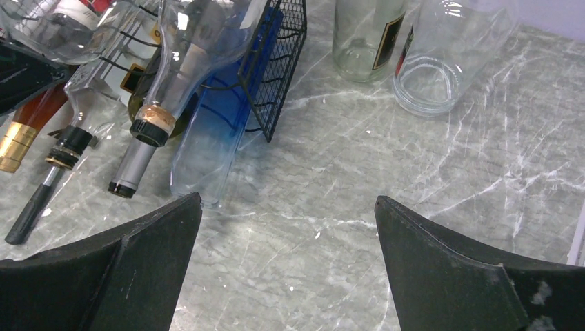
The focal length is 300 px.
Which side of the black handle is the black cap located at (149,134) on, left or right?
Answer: right
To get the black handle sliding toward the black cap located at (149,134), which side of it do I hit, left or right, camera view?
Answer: left
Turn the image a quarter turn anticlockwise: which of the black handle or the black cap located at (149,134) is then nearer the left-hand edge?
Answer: the black cap
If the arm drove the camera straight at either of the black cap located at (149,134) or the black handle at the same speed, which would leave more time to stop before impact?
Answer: the black handle
